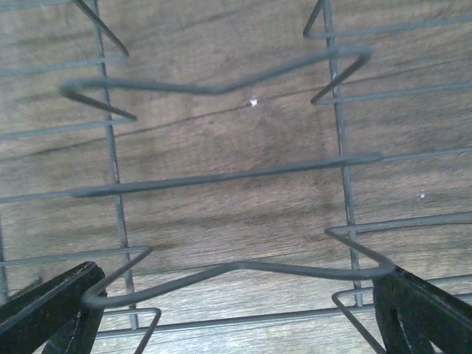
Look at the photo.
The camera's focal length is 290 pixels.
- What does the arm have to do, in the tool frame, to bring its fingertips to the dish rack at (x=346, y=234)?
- The gripper should go 5.9 cm right, 2.4 cm down and 5.8 cm forward.
